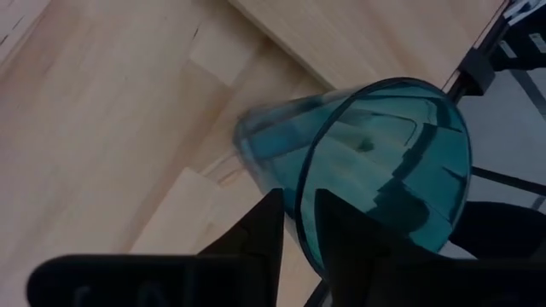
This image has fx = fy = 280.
pixel x=259, y=218 depth (mm): 78
Euclidean pixel x=259, y=218–pixel x=169, y=205 (mm): 194
pixel x=237, y=155 observed depth (mm): 258
pixel x=115, y=234 camera distance (mm): 238
depth reading for pixel x=217, y=57 (mm): 234
depth of pixel x=0, y=182 (mm): 204
spatial distance pixel x=115, y=234 to pixel x=217, y=57 (mm): 177
pixel x=94, y=184 distance from pixel x=0, y=182 (mm): 60
